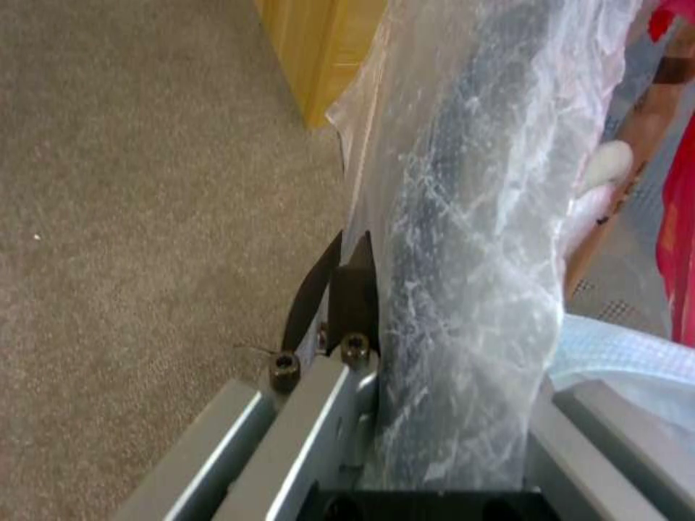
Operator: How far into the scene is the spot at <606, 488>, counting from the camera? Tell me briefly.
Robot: It's about 6.7 centimetres away.
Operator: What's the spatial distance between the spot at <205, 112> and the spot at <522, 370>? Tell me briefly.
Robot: Approximately 54.1 centimetres.
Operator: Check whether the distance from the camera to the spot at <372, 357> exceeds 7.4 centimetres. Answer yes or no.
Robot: Yes.
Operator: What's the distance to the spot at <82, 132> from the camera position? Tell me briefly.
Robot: I'd say 45.2 centimetres.
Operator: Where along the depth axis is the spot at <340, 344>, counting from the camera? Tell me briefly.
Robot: Around 10.2 centimetres.
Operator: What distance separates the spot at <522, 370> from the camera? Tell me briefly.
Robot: It's roughly 8.1 centimetres from the lens.
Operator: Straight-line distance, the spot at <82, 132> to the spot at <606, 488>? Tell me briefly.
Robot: Best guess: 56.9 centimetres.
